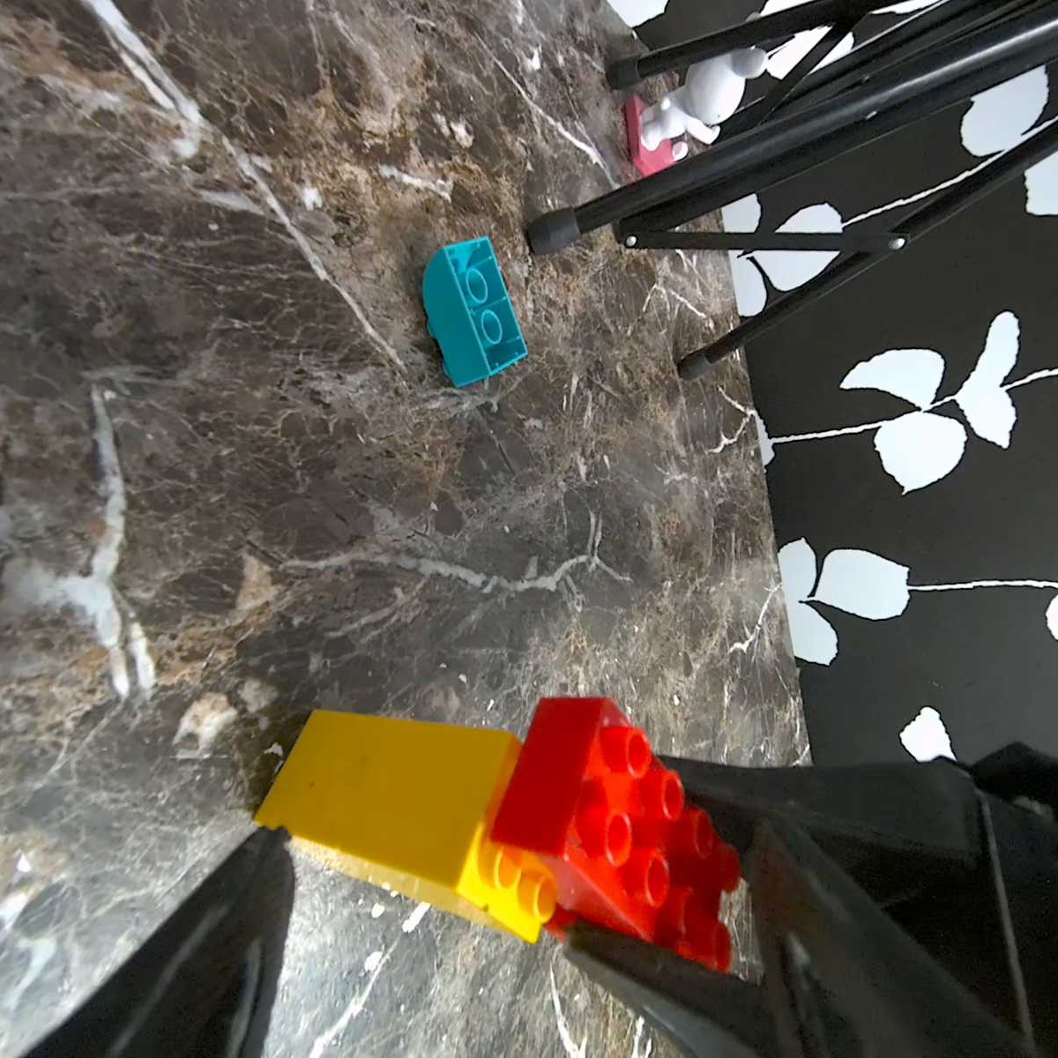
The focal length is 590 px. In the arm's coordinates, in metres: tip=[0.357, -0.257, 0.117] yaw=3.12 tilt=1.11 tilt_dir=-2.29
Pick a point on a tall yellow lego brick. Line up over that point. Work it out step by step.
Tall yellow lego brick: pixel (383, 799)
Spot straight below the gripper: (208, 792)
Gap right in the picture: about 0.018 m
Gap up in the picture: about 0.000 m
Picture right, in the arm's axes = (cos(yaw), sin(yaw)) = (cos(3.12), sin(3.12)) = (-1.000, 0.022)
Picture up, in the arm's axes = (-sin(yaw), cos(yaw)) = (-0.022, -1.000)
Move = gap right * picture right + gap up * picture up = 0.018 * (-1.000, 0.022) + 0.000 * (-0.022, -1.000) = (-0.018, 0.000) m
Target = tip + move = (0.357, -0.257) + (-0.018, 0.000) = (0.339, -0.257) m
Distance to move = sqrt((-0.018)^2 + 0.000^2) = 0.018 m
Lined up before the move (within 0.02 m)? 0.018 < 0.02, so yes
